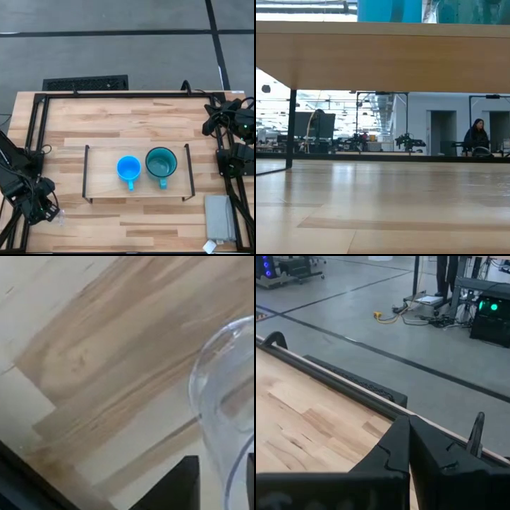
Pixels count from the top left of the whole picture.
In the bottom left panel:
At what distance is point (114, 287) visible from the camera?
6.45 inches

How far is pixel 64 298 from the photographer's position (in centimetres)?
16.6

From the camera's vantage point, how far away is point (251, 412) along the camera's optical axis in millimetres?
183

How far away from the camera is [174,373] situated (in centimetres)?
17.9

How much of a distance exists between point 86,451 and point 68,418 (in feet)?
0.066

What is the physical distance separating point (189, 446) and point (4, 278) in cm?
11.5

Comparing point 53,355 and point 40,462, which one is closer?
point 53,355

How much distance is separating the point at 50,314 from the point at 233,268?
8.0 centimetres

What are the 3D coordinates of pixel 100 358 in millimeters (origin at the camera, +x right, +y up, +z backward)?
(-11, 11, -176)

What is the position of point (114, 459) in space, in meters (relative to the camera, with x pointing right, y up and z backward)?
(-0.006, -0.040, -0.196)

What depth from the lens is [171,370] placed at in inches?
7.01

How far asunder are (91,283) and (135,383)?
1.91 inches

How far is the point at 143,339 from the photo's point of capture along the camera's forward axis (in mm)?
172

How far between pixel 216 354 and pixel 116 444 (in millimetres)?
67

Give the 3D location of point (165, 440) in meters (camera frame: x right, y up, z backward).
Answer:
(0.020, -0.030, -0.192)

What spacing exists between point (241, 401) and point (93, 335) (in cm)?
7.7

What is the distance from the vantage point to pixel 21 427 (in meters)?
0.189

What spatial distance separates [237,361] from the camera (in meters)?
0.174

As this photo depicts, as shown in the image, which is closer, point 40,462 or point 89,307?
point 89,307

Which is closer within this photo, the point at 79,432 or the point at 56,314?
the point at 56,314

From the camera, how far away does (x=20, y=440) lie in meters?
0.191
